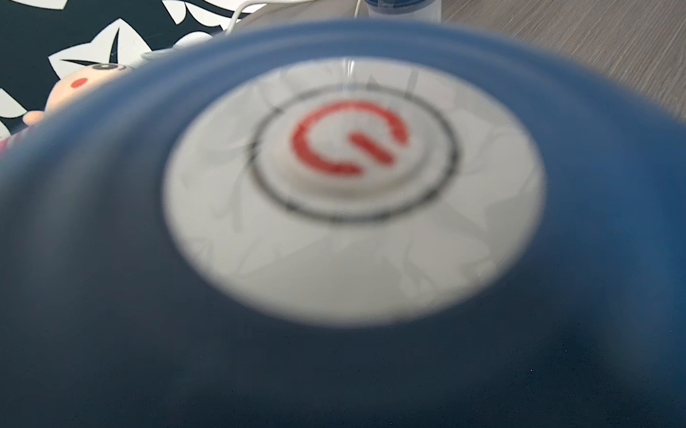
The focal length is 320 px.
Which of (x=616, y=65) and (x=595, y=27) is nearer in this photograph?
(x=616, y=65)

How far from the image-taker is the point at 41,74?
435 millimetres

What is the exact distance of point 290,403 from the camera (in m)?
0.083

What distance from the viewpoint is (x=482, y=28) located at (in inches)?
14.54

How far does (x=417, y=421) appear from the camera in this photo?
0.257 ft

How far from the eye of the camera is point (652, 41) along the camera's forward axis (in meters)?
0.298

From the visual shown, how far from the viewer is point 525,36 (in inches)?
13.57

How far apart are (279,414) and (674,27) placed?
474 mm

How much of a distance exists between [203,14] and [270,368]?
60.2cm

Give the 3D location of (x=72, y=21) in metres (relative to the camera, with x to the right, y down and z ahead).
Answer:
(-0.369, -0.247, 0.430)

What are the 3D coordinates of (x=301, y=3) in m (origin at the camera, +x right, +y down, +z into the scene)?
(-0.070, -0.336, 0.519)

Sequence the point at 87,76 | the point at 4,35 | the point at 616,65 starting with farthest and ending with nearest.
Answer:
the point at 4,35, the point at 87,76, the point at 616,65

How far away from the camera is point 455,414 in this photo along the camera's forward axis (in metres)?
0.070

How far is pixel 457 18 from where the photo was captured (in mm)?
393

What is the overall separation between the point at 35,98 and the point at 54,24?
9.8 cm

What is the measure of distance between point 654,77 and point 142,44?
2.143 ft

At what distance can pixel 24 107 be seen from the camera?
1.438 ft

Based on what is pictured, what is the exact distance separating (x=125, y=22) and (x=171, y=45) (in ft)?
0.219

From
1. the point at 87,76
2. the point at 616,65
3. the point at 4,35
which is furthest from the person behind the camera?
the point at 4,35

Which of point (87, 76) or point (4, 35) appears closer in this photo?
point (87, 76)

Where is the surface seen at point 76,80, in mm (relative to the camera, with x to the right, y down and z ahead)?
(-256, -122, 309)
